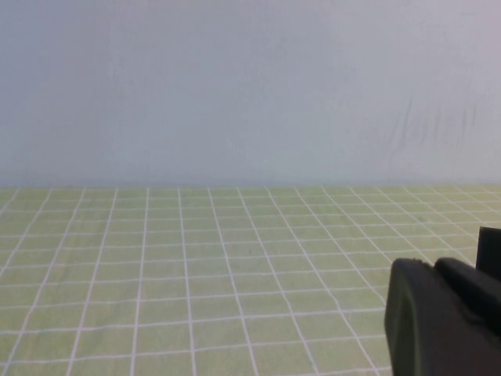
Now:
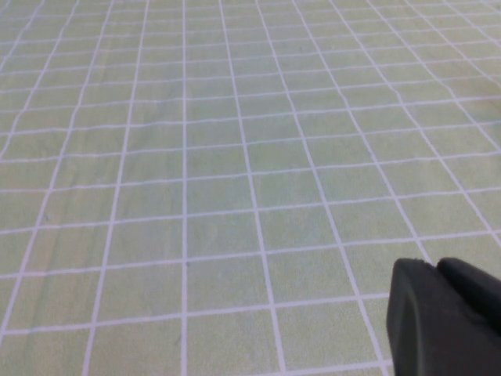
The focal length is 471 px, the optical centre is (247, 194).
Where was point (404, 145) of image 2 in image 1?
[342, 354]
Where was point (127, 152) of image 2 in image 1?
[75, 358]
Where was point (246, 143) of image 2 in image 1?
[195, 350]
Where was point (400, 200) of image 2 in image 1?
out of view
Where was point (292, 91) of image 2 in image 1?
[241, 293]
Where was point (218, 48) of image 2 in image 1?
[175, 249]
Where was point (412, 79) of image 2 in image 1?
[349, 286]
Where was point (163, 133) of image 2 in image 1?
[113, 337]
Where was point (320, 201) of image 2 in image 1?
out of view
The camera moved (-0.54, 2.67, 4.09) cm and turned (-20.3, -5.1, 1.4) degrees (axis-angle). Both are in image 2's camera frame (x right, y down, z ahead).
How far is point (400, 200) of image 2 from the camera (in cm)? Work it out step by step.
In image 1: out of view, so can't triangulate
Depth ≈ 33.8 cm
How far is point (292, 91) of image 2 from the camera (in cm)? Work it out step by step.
In image 1: (241, 293)
Lens distortion: small
Without the rotation = (241, 293) rotated by (20.3, 5.1, -1.4) degrees = (284, 124)
Shift in y = 124 - 91 = 33 px
Pixels from centre = 124 - 194 = -70 px
Depth = (focal length · move down - pixels from centre · move ahead) / shift = (471 · 2.67 - (-70) · 4.09) / 33 = (1257.57 - (-286.3)) / 33 = 1543.87 / 33 = 46.8 cm
